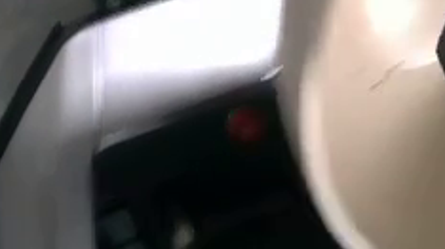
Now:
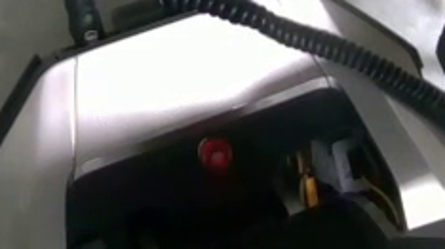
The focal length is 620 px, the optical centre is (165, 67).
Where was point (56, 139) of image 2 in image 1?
[79, 109]
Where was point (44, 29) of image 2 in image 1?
out of view
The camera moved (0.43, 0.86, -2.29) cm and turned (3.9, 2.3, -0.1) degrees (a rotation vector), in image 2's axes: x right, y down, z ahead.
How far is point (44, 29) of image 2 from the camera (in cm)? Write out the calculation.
In image 1: out of view, so can't triangulate
Depth by eye ≈ 68.8 cm
